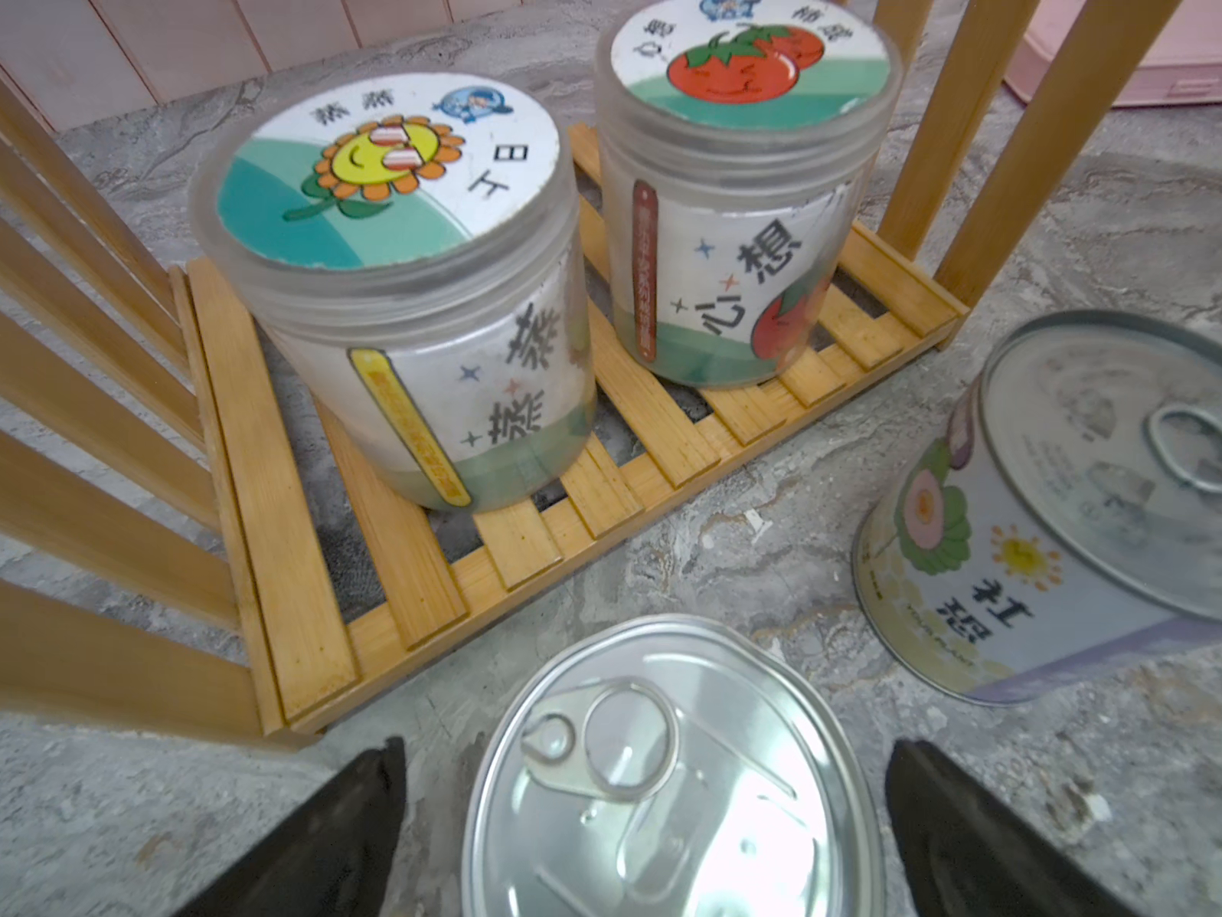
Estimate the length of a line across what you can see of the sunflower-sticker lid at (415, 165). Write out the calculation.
Physical span ≈ 7.2 cm
Opposite edges: (216, 200), (559, 141)
Span in pixels = sqrt((559 - 216)^2 + (200 - 141)^2) = 348 px
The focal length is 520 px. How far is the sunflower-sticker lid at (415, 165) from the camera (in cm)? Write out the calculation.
Depth = focal length * physical span / span in pixels = 520 * 7.2 / 348 = 10.8 cm
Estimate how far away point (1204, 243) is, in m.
0.265
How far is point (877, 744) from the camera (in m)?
0.153
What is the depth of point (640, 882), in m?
0.090
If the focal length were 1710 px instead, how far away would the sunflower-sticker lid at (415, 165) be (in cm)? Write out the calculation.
Depth = focal length * physical span / span in pixels = 1710 * 7.2 / 348 = 35.4 cm
